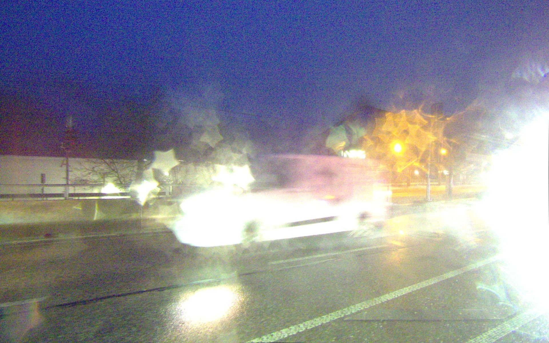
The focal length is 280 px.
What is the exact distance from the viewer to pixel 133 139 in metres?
31.6

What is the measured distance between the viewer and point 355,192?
659 cm

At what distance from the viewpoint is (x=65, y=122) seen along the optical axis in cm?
1252

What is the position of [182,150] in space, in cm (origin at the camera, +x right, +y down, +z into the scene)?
(-1114, -265, 3348)

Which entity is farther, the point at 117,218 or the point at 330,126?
the point at 330,126

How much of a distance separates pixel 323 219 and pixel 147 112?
27.4m

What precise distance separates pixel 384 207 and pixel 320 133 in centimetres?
2236

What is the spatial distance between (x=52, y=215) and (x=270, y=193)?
497cm

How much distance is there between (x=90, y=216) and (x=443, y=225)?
941 centimetres

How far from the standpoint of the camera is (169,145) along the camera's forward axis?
2728cm

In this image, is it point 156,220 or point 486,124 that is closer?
point 156,220

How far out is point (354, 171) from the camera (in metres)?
6.64

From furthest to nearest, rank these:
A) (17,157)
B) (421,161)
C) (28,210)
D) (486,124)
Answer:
(17,157)
(486,124)
(421,161)
(28,210)

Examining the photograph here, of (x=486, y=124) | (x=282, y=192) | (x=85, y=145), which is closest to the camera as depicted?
(x=282, y=192)

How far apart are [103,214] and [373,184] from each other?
6.60 meters

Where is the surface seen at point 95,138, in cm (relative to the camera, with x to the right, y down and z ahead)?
(-1701, -320, 2641)

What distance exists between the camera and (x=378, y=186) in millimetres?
6991

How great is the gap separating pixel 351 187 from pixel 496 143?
25.8 meters

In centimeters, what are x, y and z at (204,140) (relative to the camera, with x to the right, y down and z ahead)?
(-753, -336, 2938)

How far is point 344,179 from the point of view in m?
6.46

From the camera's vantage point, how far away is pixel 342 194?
6.39 metres

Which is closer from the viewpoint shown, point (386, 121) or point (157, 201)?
point (157, 201)

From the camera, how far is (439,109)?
13889 millimetres
